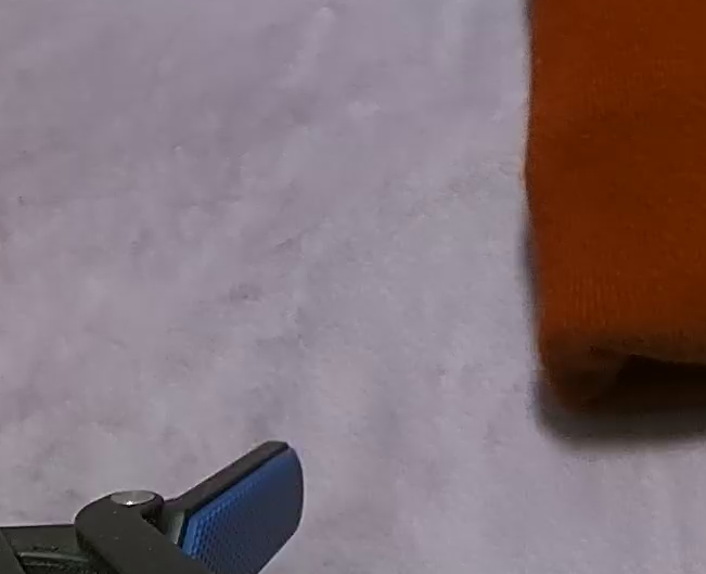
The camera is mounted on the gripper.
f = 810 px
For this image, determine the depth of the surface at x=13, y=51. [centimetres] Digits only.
38.5
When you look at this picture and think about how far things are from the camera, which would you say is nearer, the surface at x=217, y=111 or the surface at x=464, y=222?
surface at x=464, y=222
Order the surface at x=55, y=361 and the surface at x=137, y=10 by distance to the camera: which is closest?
surface at x=55, y=361
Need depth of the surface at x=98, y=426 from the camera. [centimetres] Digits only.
26.3
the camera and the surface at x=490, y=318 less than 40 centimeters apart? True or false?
True
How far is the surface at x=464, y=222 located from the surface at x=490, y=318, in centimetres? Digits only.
3.7
